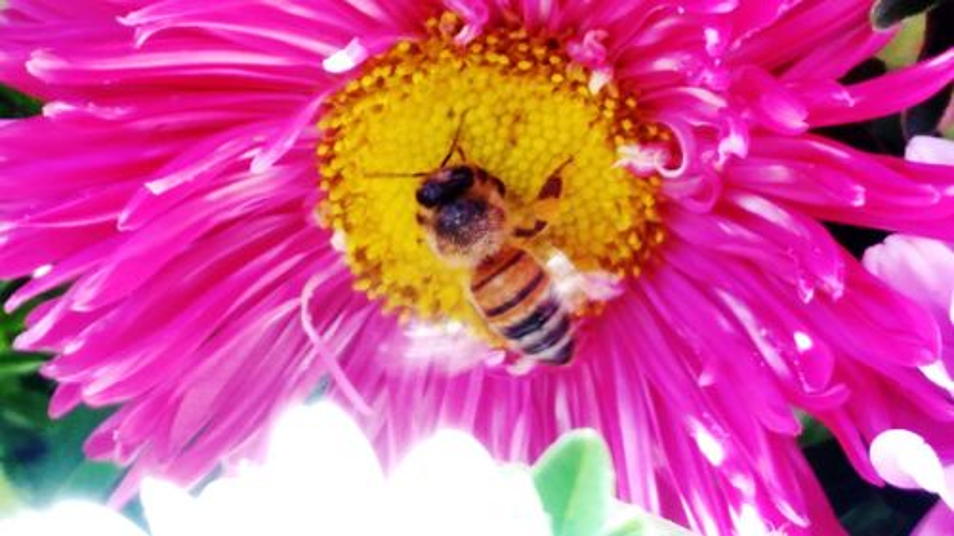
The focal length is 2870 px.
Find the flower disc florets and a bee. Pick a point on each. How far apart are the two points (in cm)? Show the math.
Flower disc florets: pixel (498, 138), depth: about 16.5 cm
Bee: pixel (498, 254), depth: about 16.2 cm
Offset across the image: about 0.7 cm
Depth offset = 16.5 - 16.2 = 0.3 cm
Total distance = sqrt(offset across the image^2 + depth offset^2) = sqrt(0.7^2 + 0.3^2) = 0.8 cm
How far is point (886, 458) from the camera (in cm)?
14.8
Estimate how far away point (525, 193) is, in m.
0.17
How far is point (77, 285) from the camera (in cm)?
16.3
